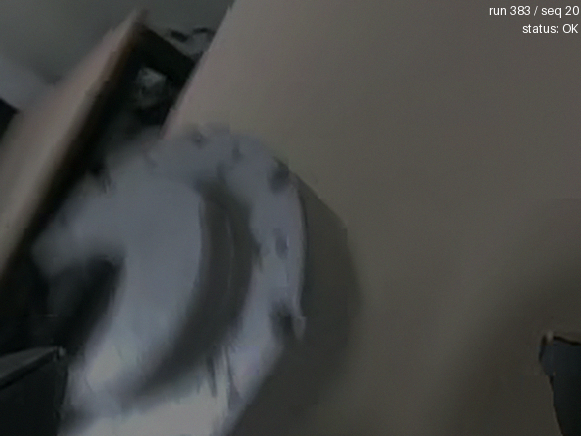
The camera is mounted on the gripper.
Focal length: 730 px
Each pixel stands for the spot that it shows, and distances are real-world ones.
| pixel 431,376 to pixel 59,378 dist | 0.138 metres |
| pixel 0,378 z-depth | 0.080 metres |
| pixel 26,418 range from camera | 0.083 metres |
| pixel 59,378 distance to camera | 0.098 metres |
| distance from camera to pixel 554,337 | 0.105 metres |
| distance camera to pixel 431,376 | 0.213 metres |
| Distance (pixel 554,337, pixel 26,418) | 0.072 metres |
